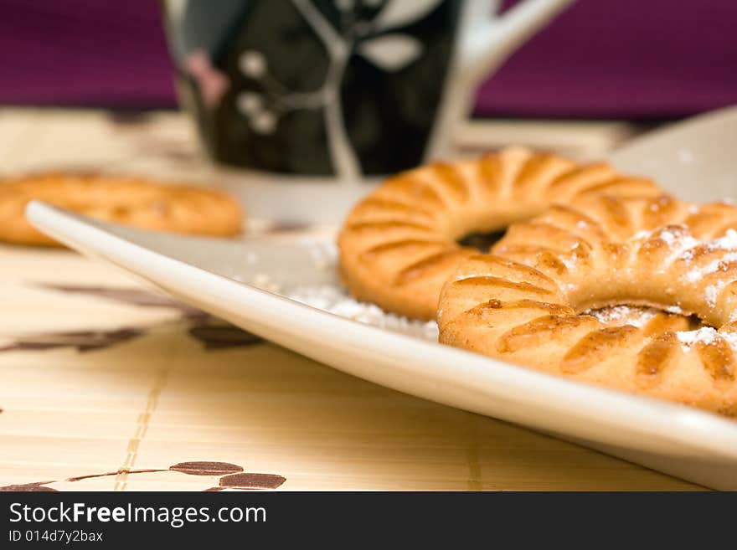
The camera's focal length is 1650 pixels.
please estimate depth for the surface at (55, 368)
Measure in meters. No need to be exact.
0.30
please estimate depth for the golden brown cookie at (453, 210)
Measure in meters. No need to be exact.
0.32
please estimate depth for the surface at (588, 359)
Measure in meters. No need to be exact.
0.25
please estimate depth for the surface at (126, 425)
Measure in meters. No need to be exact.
0.28
